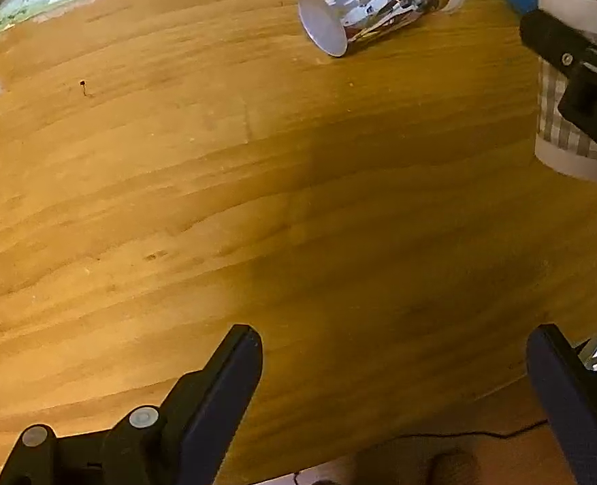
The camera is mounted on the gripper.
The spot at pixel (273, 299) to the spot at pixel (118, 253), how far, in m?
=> About 0.096 m.
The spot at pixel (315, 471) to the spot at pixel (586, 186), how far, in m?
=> About 0.812 m.
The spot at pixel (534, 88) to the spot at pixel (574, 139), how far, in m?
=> About 0.174 m.
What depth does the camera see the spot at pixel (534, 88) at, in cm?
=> About 28.5 cm.
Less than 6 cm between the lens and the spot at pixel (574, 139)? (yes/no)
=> No.
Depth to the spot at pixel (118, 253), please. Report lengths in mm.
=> About 229 mm.
